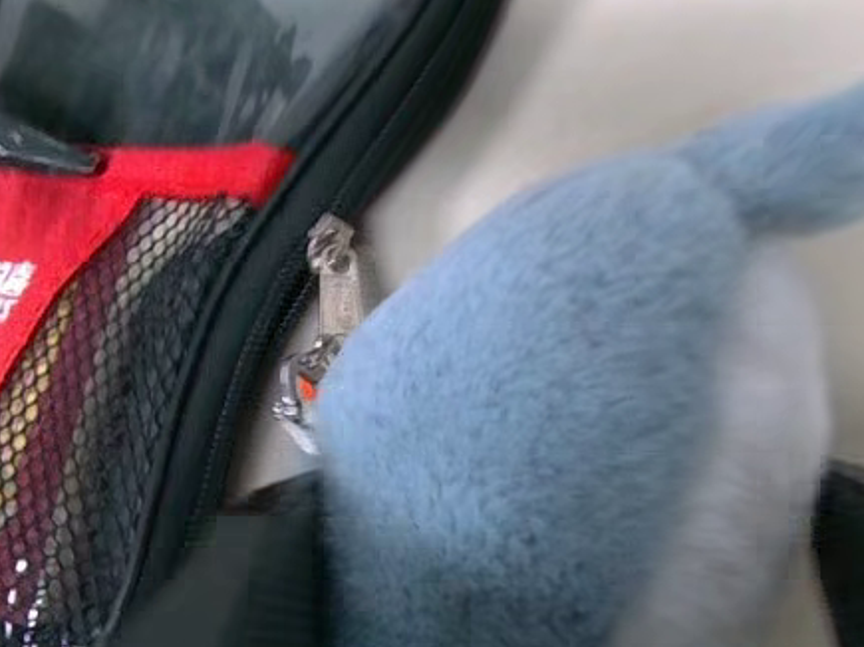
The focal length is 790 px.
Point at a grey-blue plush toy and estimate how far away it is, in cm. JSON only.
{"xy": [575, 425], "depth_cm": 7.4}
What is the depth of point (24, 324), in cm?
15.6
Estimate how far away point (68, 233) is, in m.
0.156
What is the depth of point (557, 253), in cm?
7.9
